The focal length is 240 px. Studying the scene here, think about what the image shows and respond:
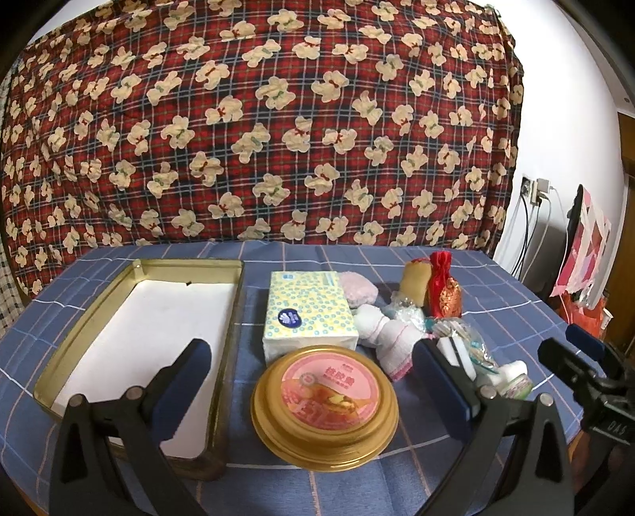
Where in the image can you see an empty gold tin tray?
[230,318]

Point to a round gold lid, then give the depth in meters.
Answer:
[324, 405], 0.153 meters

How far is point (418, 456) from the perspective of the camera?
14.9 centimetres

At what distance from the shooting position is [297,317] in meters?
0.240

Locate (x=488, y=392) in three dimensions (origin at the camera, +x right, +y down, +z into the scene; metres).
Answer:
(0.063, 0.043, 0.061)

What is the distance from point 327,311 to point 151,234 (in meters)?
0.480

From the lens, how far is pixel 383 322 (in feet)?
0.824

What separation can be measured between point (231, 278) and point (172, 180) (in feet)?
0.888

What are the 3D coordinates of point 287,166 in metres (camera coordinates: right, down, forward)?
(-0.046, -0.214, 0.461)

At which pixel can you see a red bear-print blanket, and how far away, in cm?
[258,119], 39.5 cm

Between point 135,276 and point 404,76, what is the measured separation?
0.681 m

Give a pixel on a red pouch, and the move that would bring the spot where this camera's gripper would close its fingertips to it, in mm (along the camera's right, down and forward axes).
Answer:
(445, 292), offset (192, -5, 178)

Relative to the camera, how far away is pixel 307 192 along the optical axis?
1.644 ft

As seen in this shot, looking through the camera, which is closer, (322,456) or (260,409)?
(322,456)

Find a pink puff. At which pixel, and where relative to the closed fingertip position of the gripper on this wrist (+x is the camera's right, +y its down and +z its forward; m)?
(357, 288), offset (0.067, -0.011, 0.210)

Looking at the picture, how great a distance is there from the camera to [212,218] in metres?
0.489

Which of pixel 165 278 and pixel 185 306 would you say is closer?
pixel 185 306

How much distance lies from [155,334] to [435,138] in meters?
0.688

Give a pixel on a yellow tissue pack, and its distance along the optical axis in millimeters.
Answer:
(308, 314), 245 millimeters

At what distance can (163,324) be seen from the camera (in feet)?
0.871

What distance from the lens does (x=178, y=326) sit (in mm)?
267

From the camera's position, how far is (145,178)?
40.5 cm

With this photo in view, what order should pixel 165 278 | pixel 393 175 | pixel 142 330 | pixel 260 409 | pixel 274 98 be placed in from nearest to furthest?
pixel 260 409
pixel 142 330
pixel 165 278
pixel 274 98
pixel 393 175
